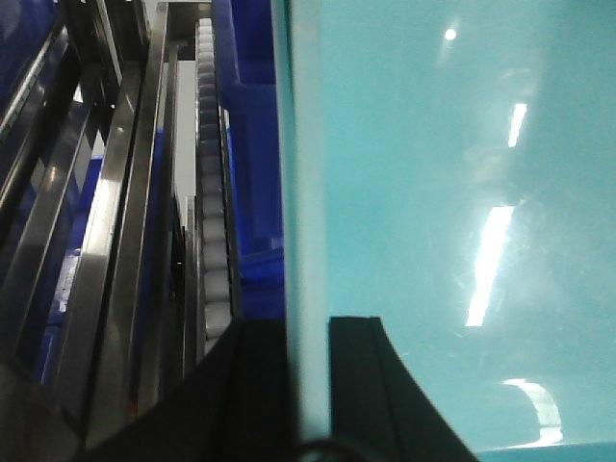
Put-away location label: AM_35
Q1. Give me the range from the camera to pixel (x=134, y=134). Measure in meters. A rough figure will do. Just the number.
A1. 0.57

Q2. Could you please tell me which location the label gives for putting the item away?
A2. The label gives the location AM_35.

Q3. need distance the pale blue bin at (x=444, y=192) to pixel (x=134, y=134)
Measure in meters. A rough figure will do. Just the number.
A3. 0.45

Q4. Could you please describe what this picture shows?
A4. This close-up shows a glossy pale teal surface with a raised edge on the right, long metal rails and dark blue shapes on the left, and dark gripper parts at the bottom.

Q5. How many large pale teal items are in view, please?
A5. There is one large pale teal item in view.

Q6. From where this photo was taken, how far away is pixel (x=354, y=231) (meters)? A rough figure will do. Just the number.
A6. 0.21

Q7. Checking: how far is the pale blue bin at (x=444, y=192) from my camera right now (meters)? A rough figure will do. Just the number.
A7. 0.21

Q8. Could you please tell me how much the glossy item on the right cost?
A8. I'm sorry, but I can't tell its price from the photo.

